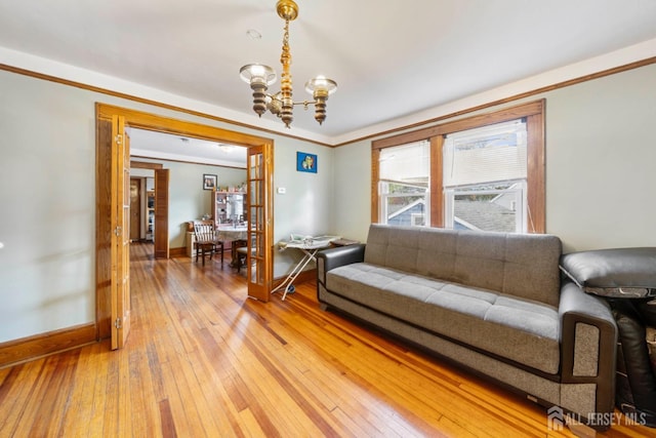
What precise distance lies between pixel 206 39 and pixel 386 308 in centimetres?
262

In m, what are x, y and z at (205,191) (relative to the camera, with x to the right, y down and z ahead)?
(-3.31, -0.75, 6.41)

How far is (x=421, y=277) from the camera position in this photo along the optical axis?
262 cm

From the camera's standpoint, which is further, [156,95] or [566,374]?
[156,95]

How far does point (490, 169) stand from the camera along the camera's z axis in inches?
103

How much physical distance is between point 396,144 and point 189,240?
17.6 ft

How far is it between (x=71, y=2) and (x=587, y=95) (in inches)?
151

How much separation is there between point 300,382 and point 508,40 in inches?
115

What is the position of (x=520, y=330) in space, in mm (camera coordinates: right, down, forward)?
(1213, 705, 1498)

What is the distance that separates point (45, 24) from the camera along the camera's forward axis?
5.29 feet

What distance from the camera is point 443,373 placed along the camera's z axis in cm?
179

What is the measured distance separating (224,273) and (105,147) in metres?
2.84

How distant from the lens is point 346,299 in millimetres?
2566

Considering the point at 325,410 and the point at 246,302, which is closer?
the point at 325,410

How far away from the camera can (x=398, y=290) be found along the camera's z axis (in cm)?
216

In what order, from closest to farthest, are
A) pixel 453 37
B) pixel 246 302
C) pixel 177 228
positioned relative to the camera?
pixel 453 37 < pixel 246 302 < pixel 177 228

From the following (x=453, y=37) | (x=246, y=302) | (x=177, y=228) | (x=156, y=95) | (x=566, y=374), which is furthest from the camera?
(x=177, y=228)

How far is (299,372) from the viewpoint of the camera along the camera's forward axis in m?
1.80

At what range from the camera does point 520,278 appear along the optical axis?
2.08 meters

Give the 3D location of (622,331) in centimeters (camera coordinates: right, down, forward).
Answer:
(166, 64, 134)

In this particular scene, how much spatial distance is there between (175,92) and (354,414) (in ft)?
11.0

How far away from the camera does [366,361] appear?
76.4 inches

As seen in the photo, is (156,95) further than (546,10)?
Yes
